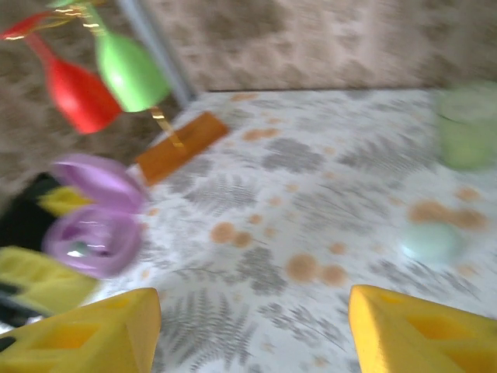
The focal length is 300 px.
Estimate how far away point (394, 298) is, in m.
0.080
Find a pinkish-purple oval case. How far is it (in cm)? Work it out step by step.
Location: (95, 240)
Opposite edges: (88, 275), (102, 157)
Apparent span = √((102 − 88)² + (275 − 157)²) = 119 px
Physical span ≈ 6.3 cm
Distance = focal length × physical span / apparent span = 300 × 6.3 / 119 = 15.9 cm
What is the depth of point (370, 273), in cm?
35.8
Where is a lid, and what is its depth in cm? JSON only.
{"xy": [101, 178], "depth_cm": 16.9}
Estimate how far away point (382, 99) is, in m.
0.559
